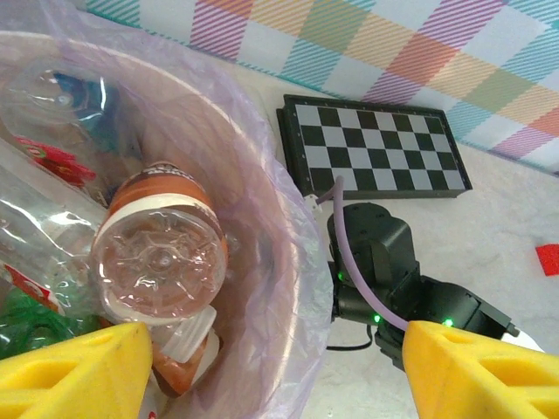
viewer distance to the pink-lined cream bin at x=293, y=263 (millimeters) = 179
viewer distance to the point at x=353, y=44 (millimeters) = 589
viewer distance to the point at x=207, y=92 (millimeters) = 203
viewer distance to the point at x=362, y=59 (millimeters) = 615
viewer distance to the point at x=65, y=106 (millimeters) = 184
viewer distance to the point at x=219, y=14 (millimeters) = 563
